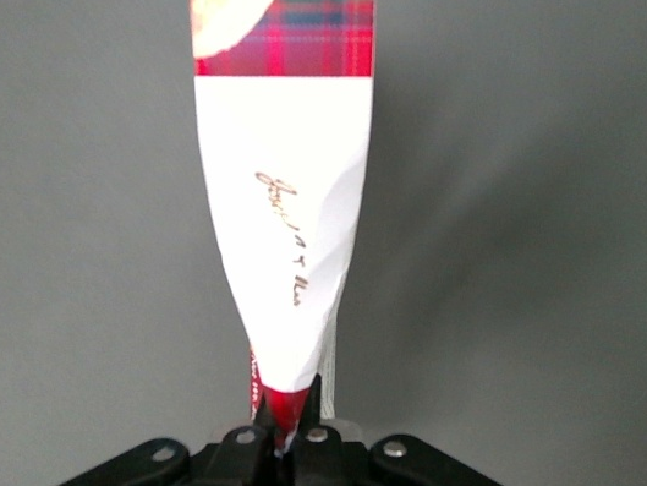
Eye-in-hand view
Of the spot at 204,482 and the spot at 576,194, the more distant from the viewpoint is the spot at 576,194.
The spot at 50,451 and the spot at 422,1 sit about 0.372 metres from each other.
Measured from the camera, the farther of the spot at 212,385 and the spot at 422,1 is the spot at 212,385.
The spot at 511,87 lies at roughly 0.254 metres from the camera.
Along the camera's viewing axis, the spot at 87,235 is 0.283 metres out.
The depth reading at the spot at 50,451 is 0.329 metres.
